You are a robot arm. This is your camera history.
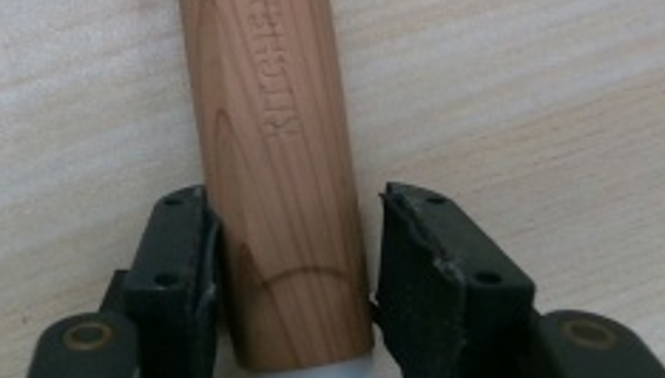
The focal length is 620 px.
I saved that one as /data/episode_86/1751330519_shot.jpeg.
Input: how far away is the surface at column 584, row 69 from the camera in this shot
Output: Somewhere near 129 mm.
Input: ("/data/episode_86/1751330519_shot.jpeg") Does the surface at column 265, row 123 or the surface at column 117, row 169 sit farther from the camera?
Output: It would be the surface at column 117, row 169.
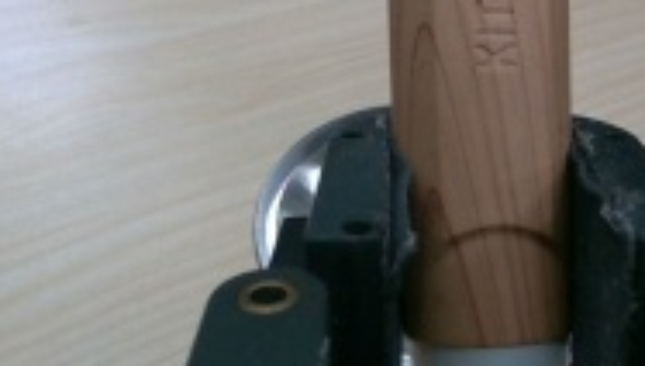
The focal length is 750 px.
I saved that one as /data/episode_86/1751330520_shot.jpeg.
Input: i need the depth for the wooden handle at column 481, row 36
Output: Roughly 92 mm from the viewpoint.
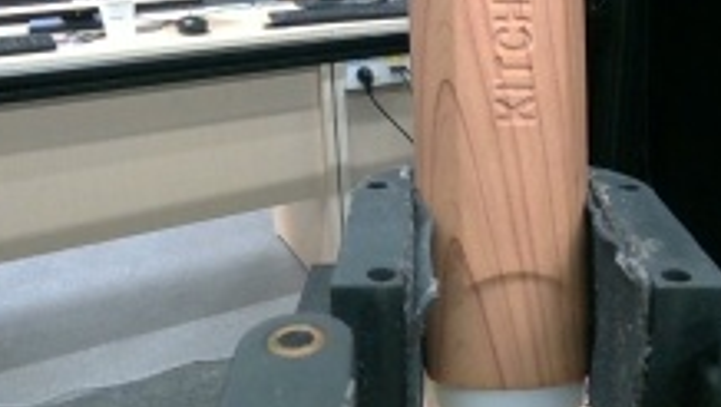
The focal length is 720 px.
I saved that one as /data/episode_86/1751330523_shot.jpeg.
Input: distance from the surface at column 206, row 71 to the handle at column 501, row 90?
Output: 1425 mm
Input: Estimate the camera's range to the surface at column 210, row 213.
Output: It's 1743 mm away.
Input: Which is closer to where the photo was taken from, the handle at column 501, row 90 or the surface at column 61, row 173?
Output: The handle at column 501, row 90, by the look of it.
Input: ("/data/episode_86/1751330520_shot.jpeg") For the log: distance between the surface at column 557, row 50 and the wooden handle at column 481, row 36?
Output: Best guess: 11 mm.
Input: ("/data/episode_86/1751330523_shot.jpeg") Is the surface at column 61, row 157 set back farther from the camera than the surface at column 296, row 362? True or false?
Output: True.
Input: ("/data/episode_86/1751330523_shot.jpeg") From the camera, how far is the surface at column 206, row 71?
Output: 1459 mm from the camera.
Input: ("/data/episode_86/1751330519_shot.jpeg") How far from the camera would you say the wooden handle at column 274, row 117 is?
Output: Close to 88 mm.
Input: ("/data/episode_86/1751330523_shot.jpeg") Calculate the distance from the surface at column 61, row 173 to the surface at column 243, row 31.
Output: ~490 mm
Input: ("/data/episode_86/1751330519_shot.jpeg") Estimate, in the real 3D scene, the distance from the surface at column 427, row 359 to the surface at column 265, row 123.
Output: Estimated: 38 mm.
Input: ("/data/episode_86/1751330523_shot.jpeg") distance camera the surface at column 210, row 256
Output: Looks like 2300 mm.
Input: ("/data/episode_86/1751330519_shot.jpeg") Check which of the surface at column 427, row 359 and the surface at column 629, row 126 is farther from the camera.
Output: I'd go with the surface at column 629, row 126.
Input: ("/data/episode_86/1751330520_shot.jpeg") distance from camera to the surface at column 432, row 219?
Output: It's about 93 mm away.
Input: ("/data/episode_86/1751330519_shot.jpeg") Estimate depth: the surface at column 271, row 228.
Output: 88 mm.
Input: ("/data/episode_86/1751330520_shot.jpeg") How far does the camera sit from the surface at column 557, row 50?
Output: It's about 93 mm away.
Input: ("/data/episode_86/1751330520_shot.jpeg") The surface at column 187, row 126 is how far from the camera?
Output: It's roughly 356 mm from the lens.
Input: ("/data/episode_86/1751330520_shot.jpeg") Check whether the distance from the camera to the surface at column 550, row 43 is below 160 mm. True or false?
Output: True.
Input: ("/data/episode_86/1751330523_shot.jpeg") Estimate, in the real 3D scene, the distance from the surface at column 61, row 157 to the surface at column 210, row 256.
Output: Approximately 802 mm.
